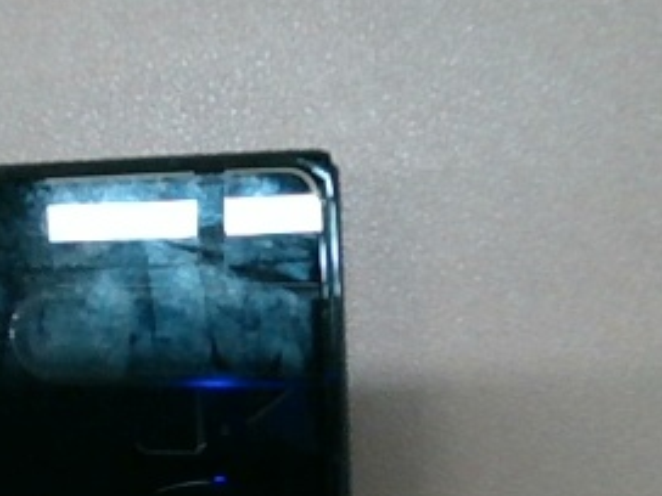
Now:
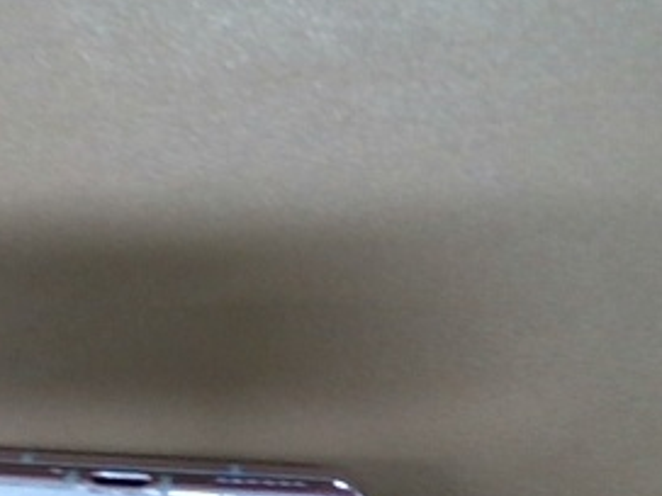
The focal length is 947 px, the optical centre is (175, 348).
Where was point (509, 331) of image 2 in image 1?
out of view
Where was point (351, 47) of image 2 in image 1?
out of view
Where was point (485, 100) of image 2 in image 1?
out of view
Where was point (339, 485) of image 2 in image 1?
out of view
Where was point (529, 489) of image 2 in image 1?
out of view
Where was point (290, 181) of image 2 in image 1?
out of view
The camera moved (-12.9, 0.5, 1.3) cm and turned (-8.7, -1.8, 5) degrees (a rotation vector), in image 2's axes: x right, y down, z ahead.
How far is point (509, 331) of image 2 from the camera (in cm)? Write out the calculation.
In image 1: out of view, so can't triangulate
Depth by eye ≈ 13.9 cm
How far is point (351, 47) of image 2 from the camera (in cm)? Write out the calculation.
In image 1: out of view, so can't triangulate
Depth by eye ≈ 13.3 cm
